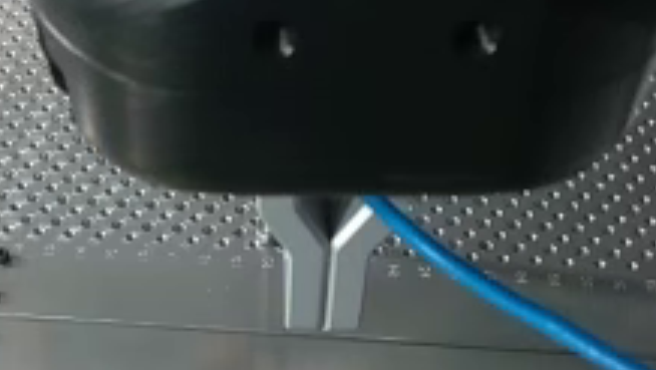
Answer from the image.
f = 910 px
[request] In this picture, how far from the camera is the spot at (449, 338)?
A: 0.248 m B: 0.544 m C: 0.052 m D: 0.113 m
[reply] B
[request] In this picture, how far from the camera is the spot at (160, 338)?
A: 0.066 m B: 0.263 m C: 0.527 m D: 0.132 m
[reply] C
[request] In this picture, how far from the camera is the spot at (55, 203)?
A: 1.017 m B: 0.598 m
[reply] B
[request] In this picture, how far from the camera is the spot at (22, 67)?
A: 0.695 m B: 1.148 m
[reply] A
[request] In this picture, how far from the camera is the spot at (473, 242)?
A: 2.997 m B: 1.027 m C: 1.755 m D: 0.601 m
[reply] D
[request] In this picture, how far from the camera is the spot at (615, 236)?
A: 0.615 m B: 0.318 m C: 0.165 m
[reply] A
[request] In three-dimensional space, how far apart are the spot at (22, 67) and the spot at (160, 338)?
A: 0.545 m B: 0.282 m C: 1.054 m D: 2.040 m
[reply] B
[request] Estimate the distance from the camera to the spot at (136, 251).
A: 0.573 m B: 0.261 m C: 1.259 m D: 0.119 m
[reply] A
